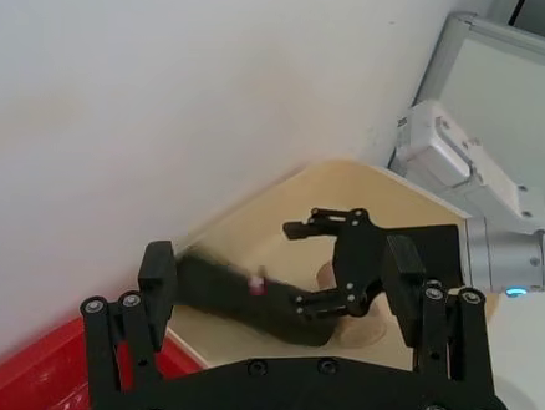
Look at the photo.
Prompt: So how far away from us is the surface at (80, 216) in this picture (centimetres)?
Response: 33.7

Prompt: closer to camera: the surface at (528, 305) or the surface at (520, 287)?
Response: surface at (520, 287)

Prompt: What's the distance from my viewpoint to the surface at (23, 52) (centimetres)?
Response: 24.6

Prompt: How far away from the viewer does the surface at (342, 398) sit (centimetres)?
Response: 10.8

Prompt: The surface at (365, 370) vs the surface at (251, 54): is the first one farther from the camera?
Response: no

